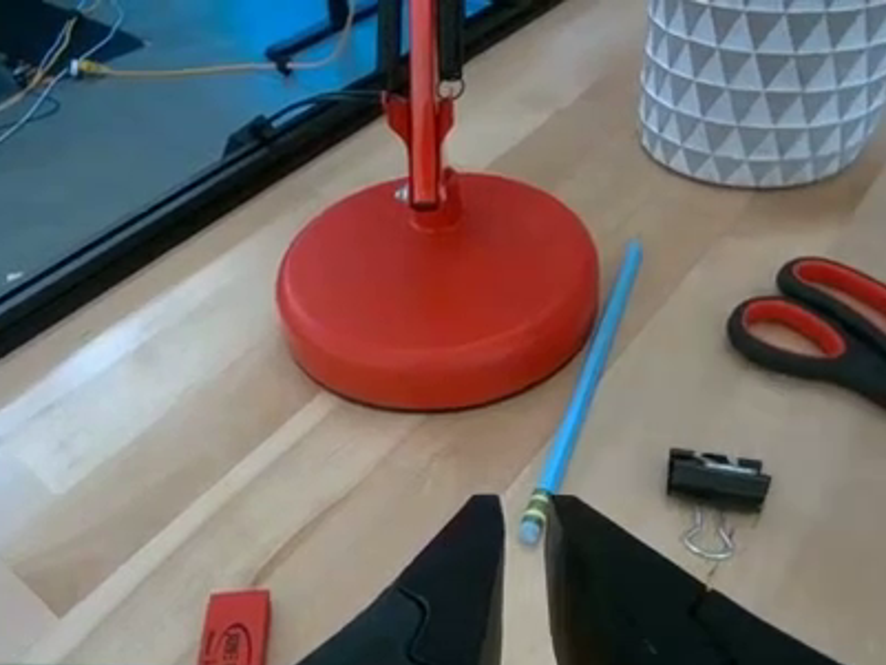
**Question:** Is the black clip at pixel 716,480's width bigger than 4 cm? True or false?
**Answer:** False

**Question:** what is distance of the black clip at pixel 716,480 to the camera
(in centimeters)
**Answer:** 24.6 cm

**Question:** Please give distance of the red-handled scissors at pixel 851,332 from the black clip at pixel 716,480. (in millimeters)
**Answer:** 104 mm

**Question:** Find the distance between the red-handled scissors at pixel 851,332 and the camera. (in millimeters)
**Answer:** 292 mm

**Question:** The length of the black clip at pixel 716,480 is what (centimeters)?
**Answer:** 3.3 cm

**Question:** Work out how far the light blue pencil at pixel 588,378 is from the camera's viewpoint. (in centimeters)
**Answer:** 28.9 cm

